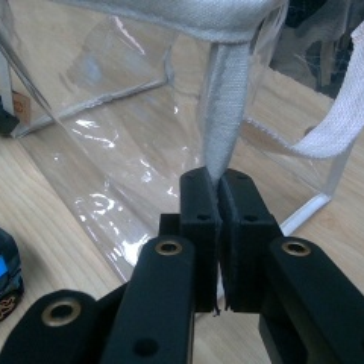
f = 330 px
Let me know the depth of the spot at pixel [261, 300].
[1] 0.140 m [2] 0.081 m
[2] 0.081 m
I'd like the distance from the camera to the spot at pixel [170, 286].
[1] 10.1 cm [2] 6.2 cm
[2] 6.2 cm
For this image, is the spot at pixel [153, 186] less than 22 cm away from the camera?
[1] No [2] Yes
[1] No
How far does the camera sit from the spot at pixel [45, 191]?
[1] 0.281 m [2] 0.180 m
[1] 0.281 m
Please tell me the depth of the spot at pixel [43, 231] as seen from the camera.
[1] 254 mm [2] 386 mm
[1] 254 mm
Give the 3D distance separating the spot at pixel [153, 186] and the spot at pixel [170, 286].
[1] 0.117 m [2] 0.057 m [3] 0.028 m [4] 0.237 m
[4] 0.237 m
